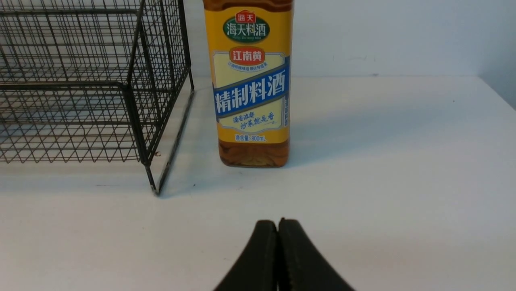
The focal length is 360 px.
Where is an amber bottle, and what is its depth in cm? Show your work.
Pixel: (252, 80)
Endpoints: (212, 83), (289, 83)
Size in pixels = 289 − 212 = 77 px
True size ≈ 7.1 cm
Depth = focal length × true size / size in pixels = 360 × 7.1 / 77 = 33.2 cm
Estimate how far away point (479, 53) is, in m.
0.547
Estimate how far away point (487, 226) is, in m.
0.323
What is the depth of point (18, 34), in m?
0.543
